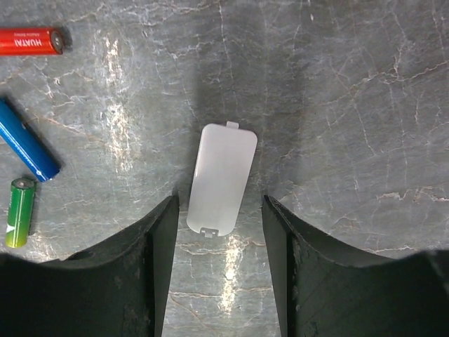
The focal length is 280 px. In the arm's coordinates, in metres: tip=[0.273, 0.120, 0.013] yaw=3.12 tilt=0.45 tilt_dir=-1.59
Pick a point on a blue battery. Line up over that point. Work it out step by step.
Blue battery: pixel (29, 149)
Spot straight below the gripper: (219, 202)
Error right in the picture ≈ -0.090 m
Error up in the picture ≈ 0.034 m
Picture right, in the arm's axes = (cos(yaw), sin(yaw)) = (cos(3.12), sin(3.12)) = (-1.000, 0.022)
Picture up, in the arm's axes = (-sin(yaw), cos(yaw)) = (-0.022, -1.000)
Move = error right × picture right + error up × picture up = -0.090 × (-1.000, 0.022) + 0.034 × (-0.022, -1.000) = (0.089, -0.036) m
Target = tip + move = (0.273, 0.120) + (0.089, -0.036) = (0.362, 0.084) m
Distance to move = √(0.089² + (-0.036)²) = 0.096 m
Lined up to begin with (within 0.02 m)? 0.096 ≥ 0.02, so no
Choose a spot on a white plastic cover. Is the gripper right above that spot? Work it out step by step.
White plastic cover: pixel (226, 150)
Spot straight below the gripper: (219, 202)
Error right in the picture ≈ 0.004 m
Error up in the picture ≈ 0.030 m
Picture right, in the arm's axes = (cos(yaw), sin(yaw)) = (cos(3.12), sin(3.12)) = (-1.000, 0.022)
Picture up, in the arm's axes = (-sin(yaw), cos(yaw)) = (-0.022, -1.000)
Move = error right × picture right + error up × picture up = 0.004 × (-1.000, 0.022) + 0.030 × (-0.022, -1.000) = (-0.005, -0.030) m
Target = tip + move = (0.273, 0.120) + (-0.005, -0.030) = (0.268, 0.090) m
Distance to move = √((-0.005)² + (-0.030)²) = 0.030 m
Lined up (within 0.02 m)? 0.030 ≥ 0.02, so no
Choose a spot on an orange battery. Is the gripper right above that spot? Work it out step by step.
Orange battery: pixel (41, 40)
Spot straight below the gripper: (219, 202)
Error right in the picture ≈ -0.069 m
Error up in the picture ≈ 0.081 m
Picture right, in the arm's axes = (cos(yaw), sin(yaw)) = (cos(3.12), sin(3.12)) = (-1.000, 0.022)
Picture up, in the arm's axes = (-sin(yaw), cos(yaw)) = (-0.022, -1.000)
Move = error right × picture right + error up × picture up = -0.069 × (-1.000, 0.022) + 0.081 × (-0.022, -1.000) = (0.067, -0.083) m
Target = tip + move = (0.273, 0.120) + (0.067, -0.083) = (0.340, 0.037) m
Distance to move = √(0.067² + (-0.083)²) = 0.107 m
Lined up (within 0.02 m)? 0.107 ≥ 0.02, so no
